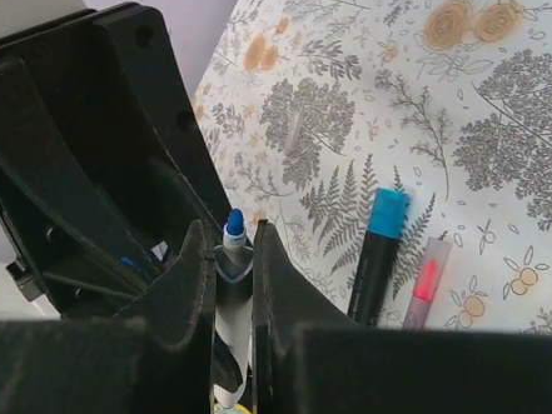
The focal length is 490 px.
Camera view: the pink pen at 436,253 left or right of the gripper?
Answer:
right
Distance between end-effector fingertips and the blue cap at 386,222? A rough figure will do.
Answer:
8 inches
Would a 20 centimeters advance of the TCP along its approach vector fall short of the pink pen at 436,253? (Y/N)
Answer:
N
